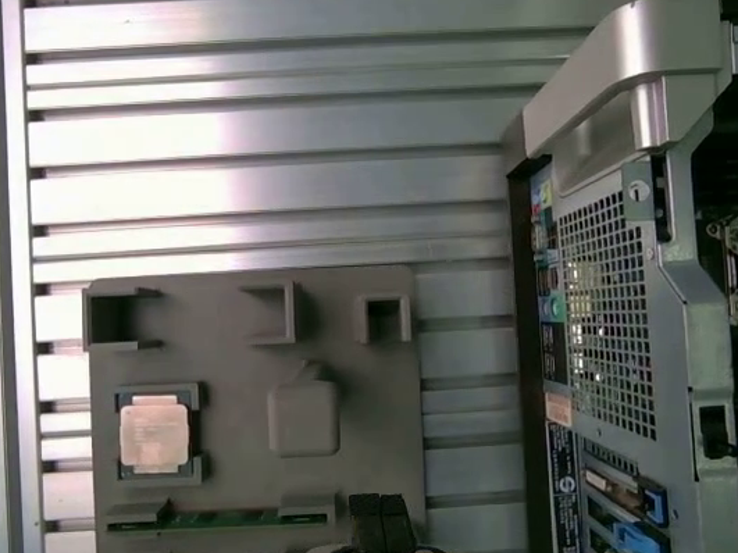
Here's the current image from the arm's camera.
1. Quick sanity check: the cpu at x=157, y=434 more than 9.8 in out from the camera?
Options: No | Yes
Yes
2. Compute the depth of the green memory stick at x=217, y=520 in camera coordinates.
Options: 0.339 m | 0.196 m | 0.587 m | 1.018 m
0.339 m
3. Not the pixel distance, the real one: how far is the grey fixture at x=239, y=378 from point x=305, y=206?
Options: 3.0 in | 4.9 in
4.9 in
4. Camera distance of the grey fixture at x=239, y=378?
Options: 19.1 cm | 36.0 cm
36.0 cm
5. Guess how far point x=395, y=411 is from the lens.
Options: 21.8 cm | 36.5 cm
36.5 cm
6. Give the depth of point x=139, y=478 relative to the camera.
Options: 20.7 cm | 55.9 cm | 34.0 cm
34.0 cm
